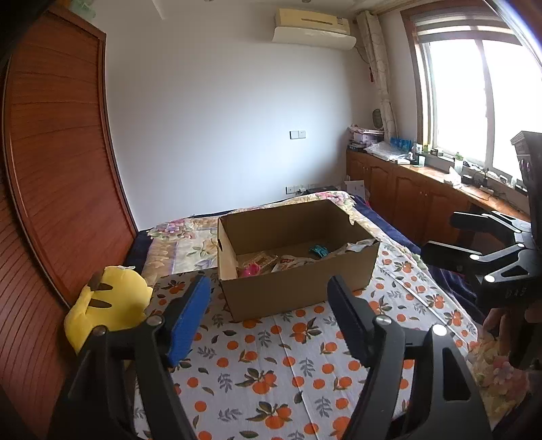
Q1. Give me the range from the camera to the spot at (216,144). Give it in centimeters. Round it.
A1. About 190 centimeters from the camera.

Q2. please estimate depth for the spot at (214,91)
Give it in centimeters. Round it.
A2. Roughly 164 centimeters from the viewpoint.

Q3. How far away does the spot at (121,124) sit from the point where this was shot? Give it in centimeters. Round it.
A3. The camera is 152 centimeters from the spot at (121,124).

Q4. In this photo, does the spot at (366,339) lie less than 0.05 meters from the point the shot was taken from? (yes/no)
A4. no

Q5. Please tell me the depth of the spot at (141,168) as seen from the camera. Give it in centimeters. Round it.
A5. Its depth is about 180 centimeters.

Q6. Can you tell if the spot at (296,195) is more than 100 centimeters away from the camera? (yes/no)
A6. yes

